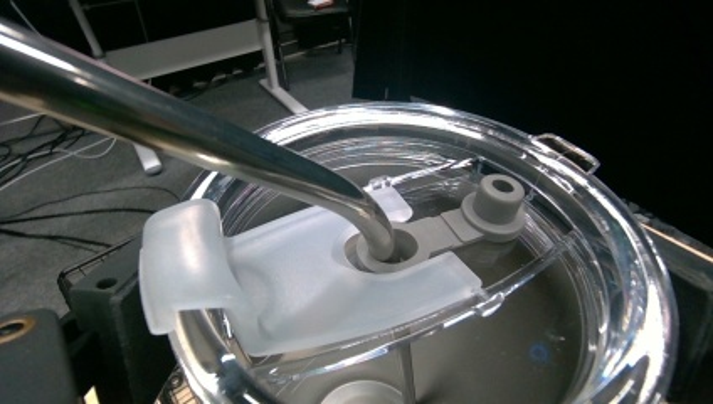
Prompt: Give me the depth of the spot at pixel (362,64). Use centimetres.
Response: The spot at pixel (362,64) sits about 155.0 centimetres away.

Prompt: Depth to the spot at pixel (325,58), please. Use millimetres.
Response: Estimated at 2472 millimetres.

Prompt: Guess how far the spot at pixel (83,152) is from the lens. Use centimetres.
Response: About 172.7 centimetres.

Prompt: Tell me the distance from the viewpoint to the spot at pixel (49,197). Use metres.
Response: Roughly 1.492 metres from the viewpoint.

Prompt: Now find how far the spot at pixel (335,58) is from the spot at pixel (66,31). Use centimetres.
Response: They're about 145.5 centimetres apart.

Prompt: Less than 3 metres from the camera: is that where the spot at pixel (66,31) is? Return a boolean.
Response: true

